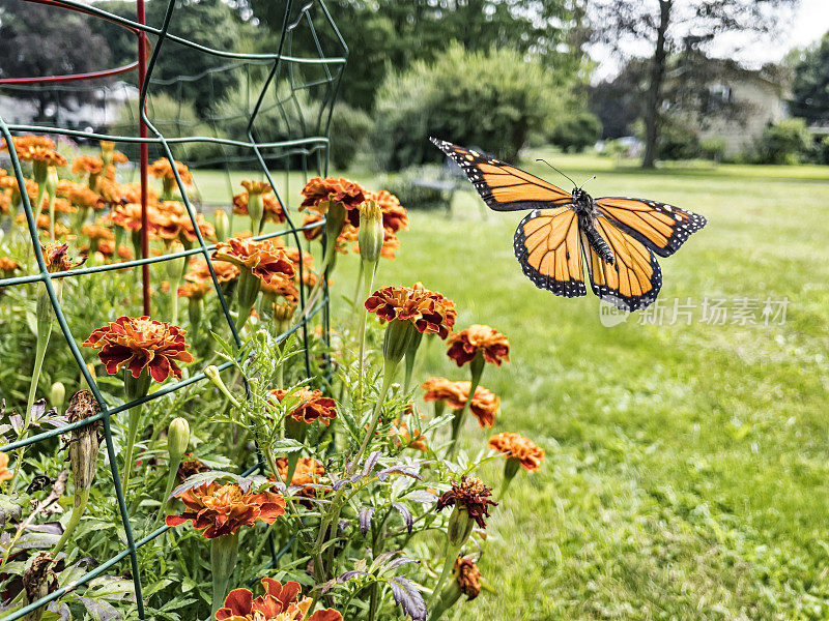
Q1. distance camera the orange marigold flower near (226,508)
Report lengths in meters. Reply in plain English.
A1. Roughly 0.315 metres from the viewpoint.

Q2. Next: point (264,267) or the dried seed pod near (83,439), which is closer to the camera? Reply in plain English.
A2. the dried seed pod near (83,439)

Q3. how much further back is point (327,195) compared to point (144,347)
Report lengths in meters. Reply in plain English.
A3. 0.089 metres, approximately.

